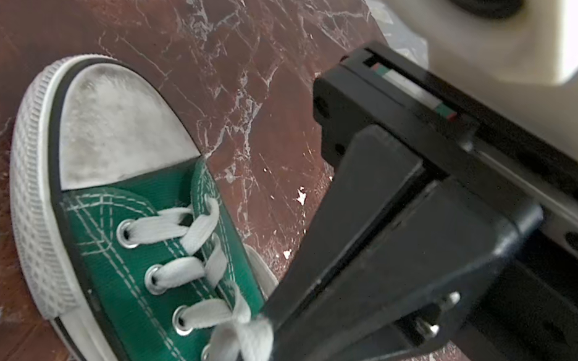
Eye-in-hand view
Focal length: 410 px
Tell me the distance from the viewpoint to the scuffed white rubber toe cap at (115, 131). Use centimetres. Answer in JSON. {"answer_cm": 15.2}
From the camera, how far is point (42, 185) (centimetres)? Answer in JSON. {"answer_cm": 13.7}
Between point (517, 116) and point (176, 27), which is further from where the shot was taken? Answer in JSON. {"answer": "point (176, 27)"}
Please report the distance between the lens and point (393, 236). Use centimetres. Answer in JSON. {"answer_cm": 10.4}
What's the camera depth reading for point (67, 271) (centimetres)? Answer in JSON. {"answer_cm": 13.7}
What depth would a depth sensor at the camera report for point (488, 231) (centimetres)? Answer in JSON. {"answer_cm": 9.9}
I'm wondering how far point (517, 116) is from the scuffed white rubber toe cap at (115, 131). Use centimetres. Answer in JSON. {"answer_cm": 13.1}
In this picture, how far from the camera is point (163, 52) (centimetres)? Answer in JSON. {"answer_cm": 25.0}
